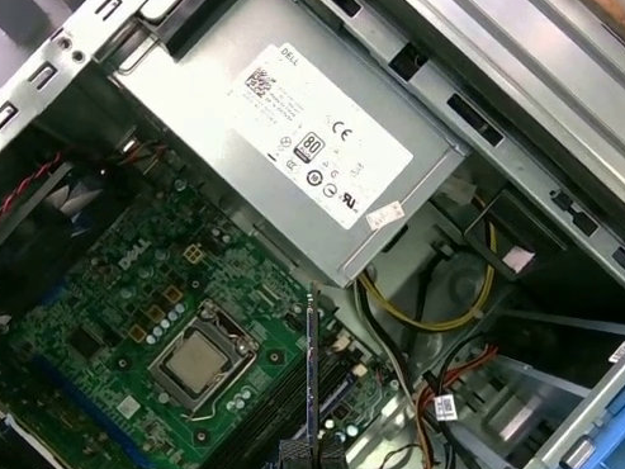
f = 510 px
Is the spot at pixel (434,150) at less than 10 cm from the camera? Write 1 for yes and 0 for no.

0

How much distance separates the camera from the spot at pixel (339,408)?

Approximately 33.8 cm

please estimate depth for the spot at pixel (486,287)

Approximately 30.9 cm

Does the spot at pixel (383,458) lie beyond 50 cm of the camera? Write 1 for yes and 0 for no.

0

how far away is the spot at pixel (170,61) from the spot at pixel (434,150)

Approximately 11.8 cm

